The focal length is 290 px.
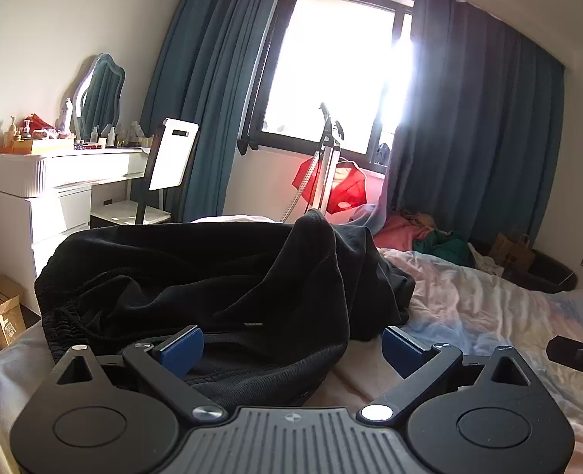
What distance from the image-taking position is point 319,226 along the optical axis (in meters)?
0.415

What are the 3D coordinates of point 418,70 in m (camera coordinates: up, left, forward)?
(1.076, -0.796, 1.498)

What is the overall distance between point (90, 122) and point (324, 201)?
144.8 cm

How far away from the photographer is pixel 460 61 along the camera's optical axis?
4.788ft

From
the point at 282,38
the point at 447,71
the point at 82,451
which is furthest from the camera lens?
the point at 282,38

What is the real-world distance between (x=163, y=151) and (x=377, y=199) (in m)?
1.214

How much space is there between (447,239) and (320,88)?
1.323 meters

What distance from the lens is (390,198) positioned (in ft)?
5.238

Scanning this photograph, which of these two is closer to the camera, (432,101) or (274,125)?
(432,101)

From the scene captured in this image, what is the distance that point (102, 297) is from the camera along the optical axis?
0.925 feet

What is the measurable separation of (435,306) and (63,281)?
0.700m

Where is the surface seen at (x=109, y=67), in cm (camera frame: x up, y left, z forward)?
(101.5, 105.3, 123.3)

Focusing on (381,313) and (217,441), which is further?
(381,313)

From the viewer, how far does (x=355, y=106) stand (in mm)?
1878

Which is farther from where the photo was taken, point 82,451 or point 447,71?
point 447,71

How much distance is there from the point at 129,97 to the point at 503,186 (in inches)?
104.78

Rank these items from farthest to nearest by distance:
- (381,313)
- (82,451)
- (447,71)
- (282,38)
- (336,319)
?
(282,38) > (447,71) > (381,313) > (336,319) > (82,451)

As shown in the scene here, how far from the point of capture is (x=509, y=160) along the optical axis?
1606 millimetres

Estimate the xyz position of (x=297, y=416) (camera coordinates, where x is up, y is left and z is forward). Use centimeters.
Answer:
(-4.2, -0.1, 5.8)

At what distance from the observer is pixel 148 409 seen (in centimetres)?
5.5

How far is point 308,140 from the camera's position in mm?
1889

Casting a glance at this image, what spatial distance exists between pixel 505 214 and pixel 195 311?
2186 mm

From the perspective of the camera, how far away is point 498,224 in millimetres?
1721
